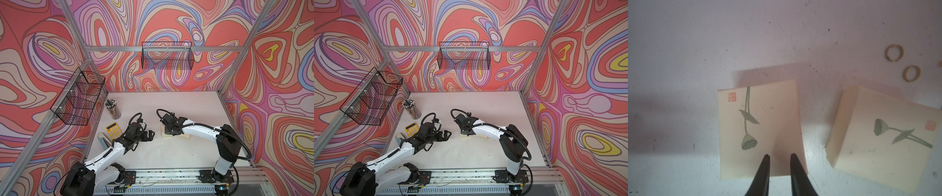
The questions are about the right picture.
How far forward of the tool tip is the cream box at pixel <760, 129>, along the tool axis?
a. 2.5 cm b. 1.2 cm c. 12.0 cm d. 5.5 cm
a. 2.5 cm
In the wrist view, how should the gripper be shifted to sit in line with the cream box at pixel <760, 129>?
a. 2.1 cm left, then 1.0 cm up b. 2.1 cm right, then 1.0 cm up
a. 2.1 cm left, then 1.0 cm up
